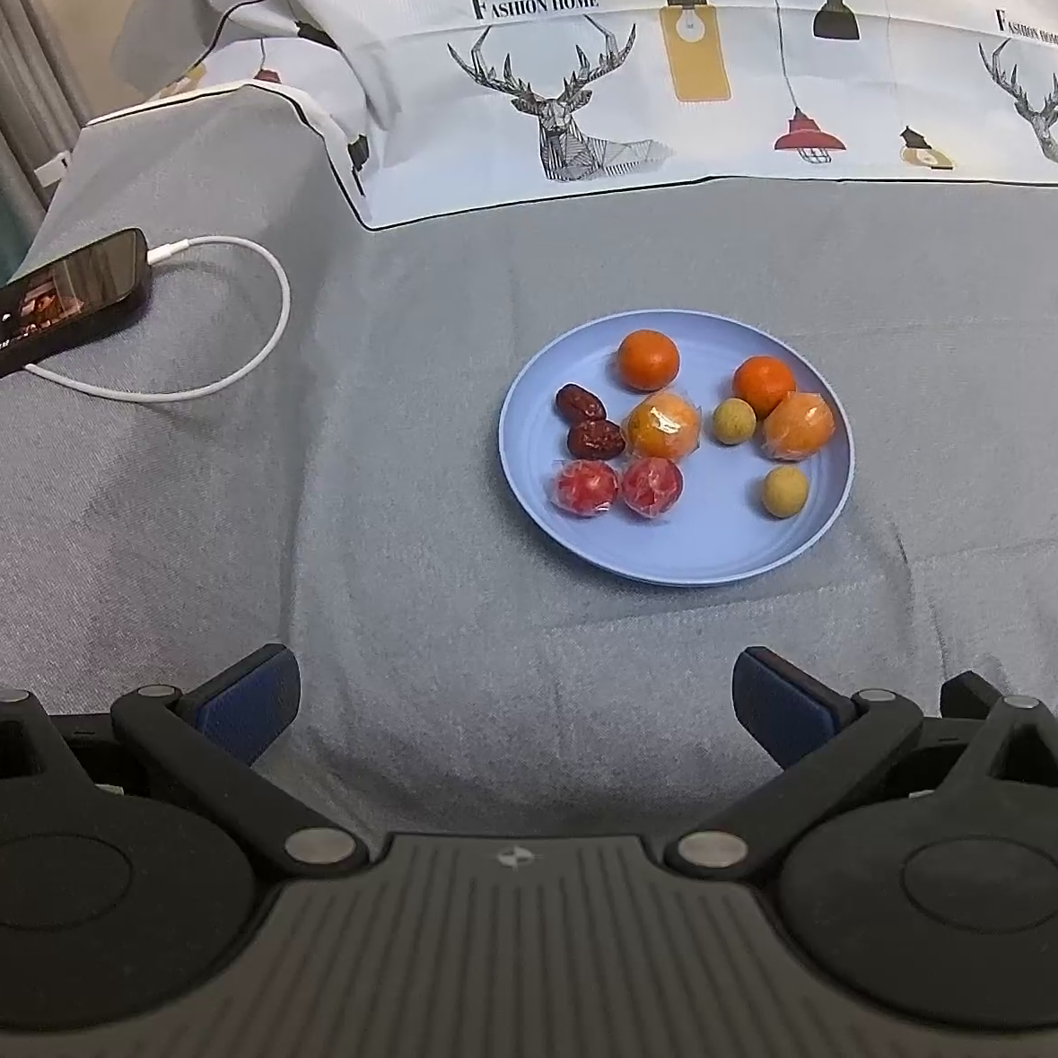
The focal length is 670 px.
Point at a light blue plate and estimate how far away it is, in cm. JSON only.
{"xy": [717, 537], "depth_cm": 33.9}
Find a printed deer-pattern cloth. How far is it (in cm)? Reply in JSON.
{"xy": [1041, 367], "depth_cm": 38.1}
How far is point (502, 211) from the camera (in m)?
0.557
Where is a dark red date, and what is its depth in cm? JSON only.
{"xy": [592, 440], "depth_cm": 36.8}
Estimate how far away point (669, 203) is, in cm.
53.4
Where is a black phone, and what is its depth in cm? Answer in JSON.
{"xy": [79, 298], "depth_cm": 26.1}
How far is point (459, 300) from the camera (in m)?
0.485
